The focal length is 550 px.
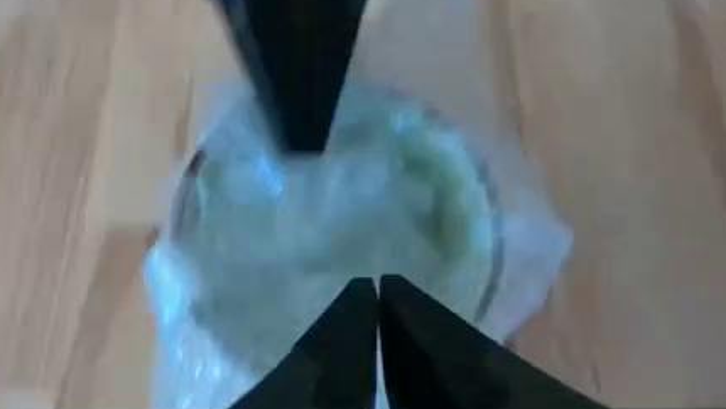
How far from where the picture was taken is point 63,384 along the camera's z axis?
0.705ft

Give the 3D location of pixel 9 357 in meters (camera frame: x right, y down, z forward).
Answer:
(-0.148, 0.064, 0.218)

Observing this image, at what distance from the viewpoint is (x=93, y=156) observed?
0.849 ft

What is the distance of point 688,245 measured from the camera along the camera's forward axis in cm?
26.5

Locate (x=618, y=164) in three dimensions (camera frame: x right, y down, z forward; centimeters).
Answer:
(12.7, -2.0, 28.0)

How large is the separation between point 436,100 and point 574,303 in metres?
0.119

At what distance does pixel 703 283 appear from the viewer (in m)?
0.258

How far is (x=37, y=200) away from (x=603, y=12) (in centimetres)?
31.6

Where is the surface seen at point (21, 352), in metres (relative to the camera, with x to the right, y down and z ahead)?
(-0.144, 0.062, 0.219)

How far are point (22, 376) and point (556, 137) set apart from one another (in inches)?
10.56

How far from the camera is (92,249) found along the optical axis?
241 mm

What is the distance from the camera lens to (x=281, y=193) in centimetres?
14.9

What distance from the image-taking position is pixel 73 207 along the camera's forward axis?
248 mm

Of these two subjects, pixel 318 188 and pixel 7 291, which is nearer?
pixel 318 188

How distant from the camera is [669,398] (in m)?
0.236

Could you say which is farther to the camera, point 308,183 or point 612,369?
point 612,369

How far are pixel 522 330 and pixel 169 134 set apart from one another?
0.190 m

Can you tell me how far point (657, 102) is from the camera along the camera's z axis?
297mm

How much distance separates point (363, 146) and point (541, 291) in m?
0.131

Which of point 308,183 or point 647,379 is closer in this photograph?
point 308,183
